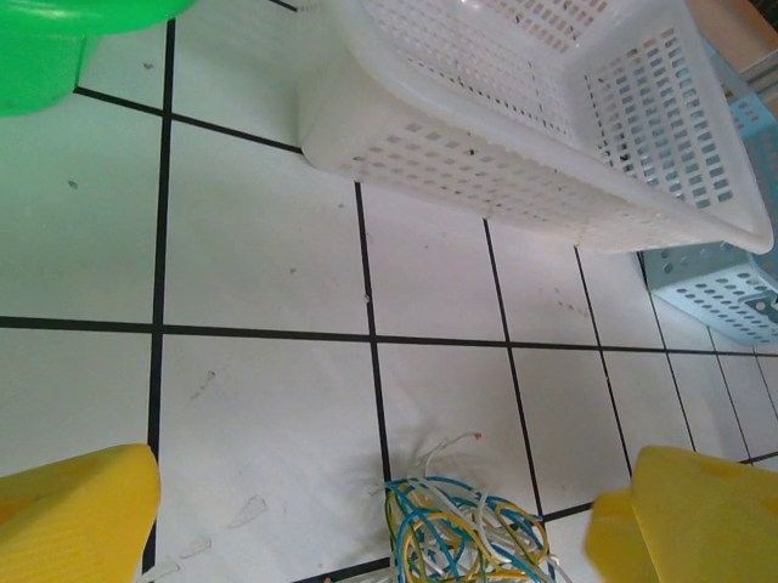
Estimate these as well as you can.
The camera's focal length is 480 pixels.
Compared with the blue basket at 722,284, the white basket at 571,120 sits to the left in the photo.
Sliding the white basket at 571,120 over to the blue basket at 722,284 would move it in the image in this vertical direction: down.
